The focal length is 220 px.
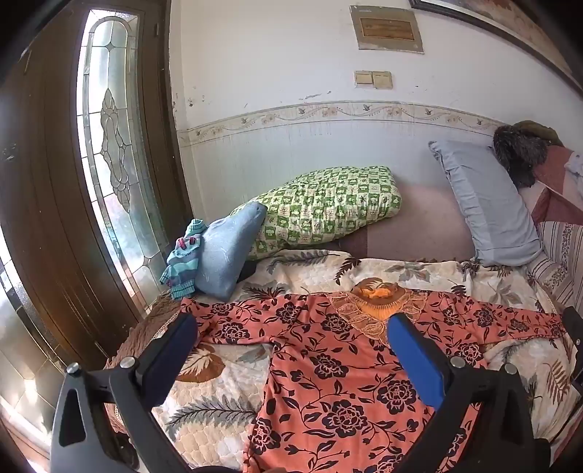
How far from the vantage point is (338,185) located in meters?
0.768

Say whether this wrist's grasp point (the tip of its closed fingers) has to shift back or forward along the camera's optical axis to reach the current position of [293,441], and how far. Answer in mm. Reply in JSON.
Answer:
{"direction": "forward", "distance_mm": 131}

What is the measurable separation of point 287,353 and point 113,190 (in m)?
0.934

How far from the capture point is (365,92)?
788 millimetres

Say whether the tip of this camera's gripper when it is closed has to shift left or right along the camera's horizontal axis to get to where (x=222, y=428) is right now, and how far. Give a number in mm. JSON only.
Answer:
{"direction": "left", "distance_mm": 121}

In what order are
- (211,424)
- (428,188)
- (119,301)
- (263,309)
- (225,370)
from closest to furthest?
(211,424) → (225,370) → (263,309) → (119,301) → (428,188)

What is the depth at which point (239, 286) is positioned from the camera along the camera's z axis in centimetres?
67.2

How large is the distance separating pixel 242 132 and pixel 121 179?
25.43 inches

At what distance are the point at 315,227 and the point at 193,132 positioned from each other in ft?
3.152

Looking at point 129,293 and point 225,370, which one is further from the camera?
point 129,293

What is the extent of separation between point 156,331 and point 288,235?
50.3cm

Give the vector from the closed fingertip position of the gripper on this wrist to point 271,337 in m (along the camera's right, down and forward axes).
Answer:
(-0.040, 0.151, 0.316)

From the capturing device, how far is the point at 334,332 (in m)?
0.480

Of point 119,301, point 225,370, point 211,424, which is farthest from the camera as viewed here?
point 119,301

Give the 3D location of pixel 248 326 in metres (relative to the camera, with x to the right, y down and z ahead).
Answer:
(-0.102, 0.183, 0.510)

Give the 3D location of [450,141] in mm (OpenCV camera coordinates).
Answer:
(691, -470, 696)

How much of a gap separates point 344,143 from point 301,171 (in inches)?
9.97

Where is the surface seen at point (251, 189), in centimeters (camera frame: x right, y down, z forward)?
(-21.1, -33.1, 117.0)

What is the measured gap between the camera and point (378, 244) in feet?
2.538

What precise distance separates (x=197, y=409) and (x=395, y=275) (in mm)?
658

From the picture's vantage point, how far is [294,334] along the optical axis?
18.72 inches

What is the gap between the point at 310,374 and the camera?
0.369 m

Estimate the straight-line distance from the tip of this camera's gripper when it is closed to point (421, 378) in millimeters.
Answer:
84

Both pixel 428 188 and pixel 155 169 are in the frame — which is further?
pixel 155 169

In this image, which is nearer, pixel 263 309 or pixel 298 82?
pixel 263 309

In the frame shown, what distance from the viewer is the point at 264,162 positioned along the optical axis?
42.50 inches

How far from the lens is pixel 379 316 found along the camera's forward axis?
514mm
